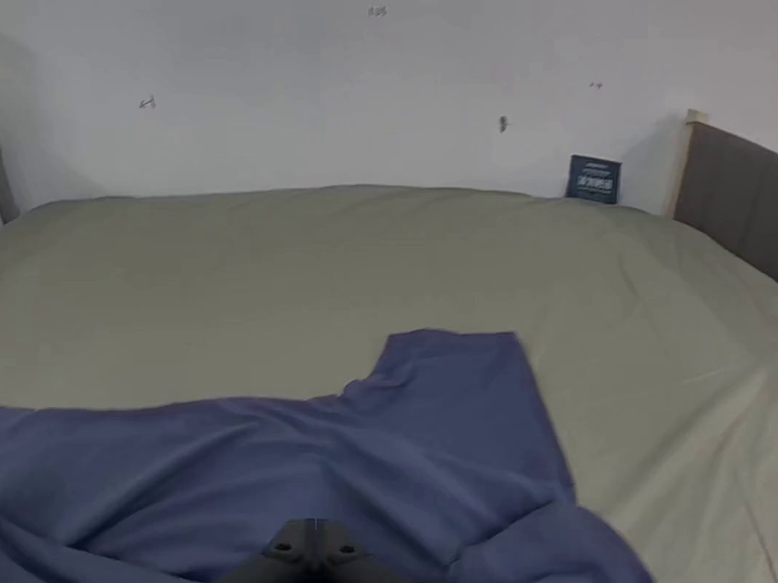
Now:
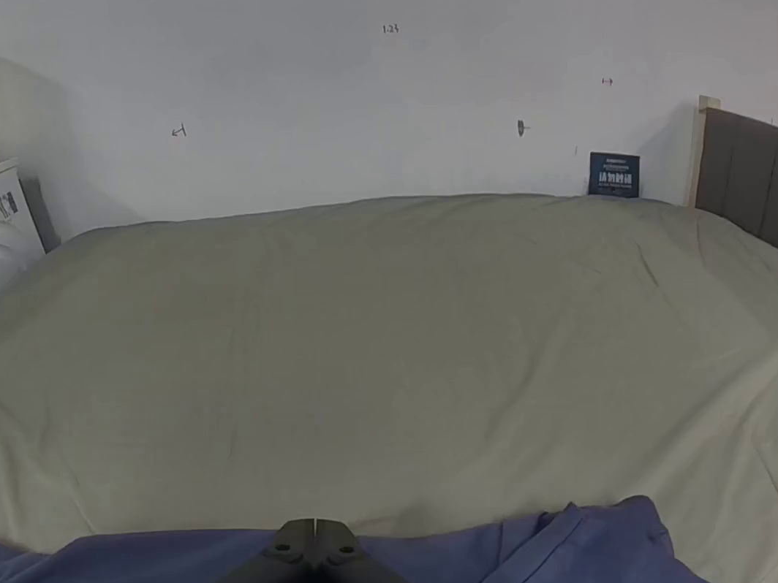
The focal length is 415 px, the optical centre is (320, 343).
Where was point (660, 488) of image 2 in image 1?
[640, 514]
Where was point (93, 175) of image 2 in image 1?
[57, 145]
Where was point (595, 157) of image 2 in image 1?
[576, 160]
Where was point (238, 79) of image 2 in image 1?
[214, 53]
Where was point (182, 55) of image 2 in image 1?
[159, 24]
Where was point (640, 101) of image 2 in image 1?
[626, 109]
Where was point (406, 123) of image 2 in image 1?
[385, 109]
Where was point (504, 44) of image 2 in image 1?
[494, 38]
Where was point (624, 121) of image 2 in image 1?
[608, 127]
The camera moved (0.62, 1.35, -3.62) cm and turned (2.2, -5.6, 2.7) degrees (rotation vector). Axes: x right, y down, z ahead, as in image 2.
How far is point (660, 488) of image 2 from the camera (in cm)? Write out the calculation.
Match in image 1: (640, 514)
Lens distortion: too large to triangulate
Depth by eye ≈ 27.6 cm
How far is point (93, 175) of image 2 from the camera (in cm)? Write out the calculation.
Match in image 1: (57, 145)
Lens distortion: too large to triangulate
Depth by eye ≈ 120.1 cm
